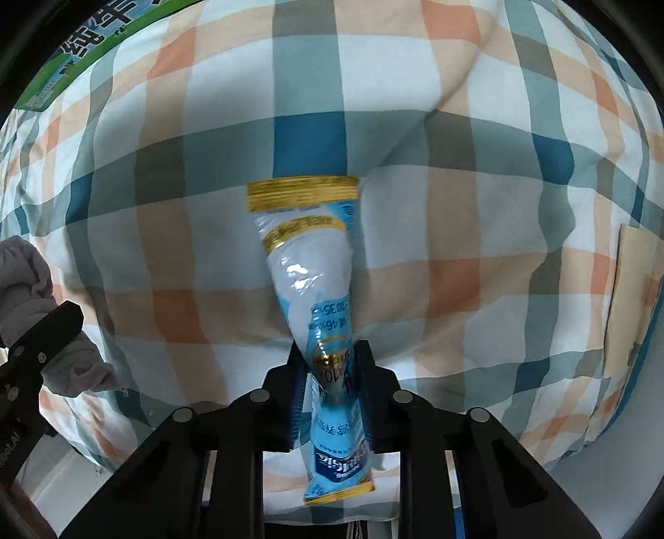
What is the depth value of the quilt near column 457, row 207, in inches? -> The depth is 4.3 inches.
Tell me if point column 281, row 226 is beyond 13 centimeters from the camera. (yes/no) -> No.
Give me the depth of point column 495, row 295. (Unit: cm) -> Around 11.8 centimeters.
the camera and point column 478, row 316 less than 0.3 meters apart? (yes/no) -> Yes.
